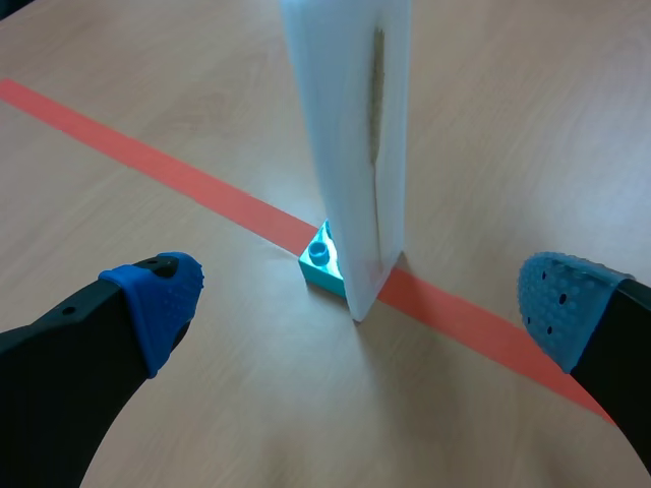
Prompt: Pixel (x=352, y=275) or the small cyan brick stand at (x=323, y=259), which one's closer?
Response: pixel (x=352, y=275)

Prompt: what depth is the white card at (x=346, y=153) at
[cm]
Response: 10.5

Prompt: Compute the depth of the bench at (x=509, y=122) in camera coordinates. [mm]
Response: 235

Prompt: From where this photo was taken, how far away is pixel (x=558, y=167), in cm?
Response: 21.5

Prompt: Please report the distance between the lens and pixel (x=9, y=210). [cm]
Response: 24.7

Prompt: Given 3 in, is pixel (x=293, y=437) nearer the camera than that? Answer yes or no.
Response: No.

